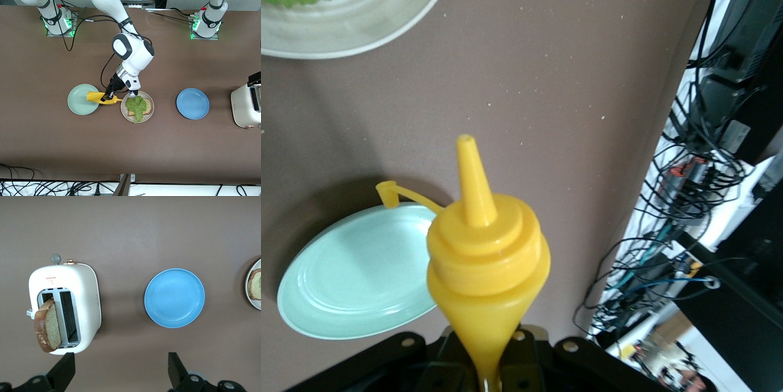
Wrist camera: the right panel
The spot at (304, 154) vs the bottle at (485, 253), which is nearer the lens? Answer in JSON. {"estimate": "bottle at (485, 253)"}
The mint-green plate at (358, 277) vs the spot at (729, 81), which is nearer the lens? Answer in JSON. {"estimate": "mint-green plate at (358, 277)"}
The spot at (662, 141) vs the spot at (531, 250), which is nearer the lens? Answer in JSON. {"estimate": "spot at (531, 250)"}
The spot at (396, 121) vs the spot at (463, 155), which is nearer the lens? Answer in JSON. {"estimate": "spot at (463, 155)"}
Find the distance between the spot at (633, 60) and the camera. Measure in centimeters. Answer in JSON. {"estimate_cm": 38.1}
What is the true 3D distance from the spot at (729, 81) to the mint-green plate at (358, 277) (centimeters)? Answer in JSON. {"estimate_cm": 56.2}
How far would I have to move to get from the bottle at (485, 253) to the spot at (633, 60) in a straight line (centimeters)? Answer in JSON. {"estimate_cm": 37.3}
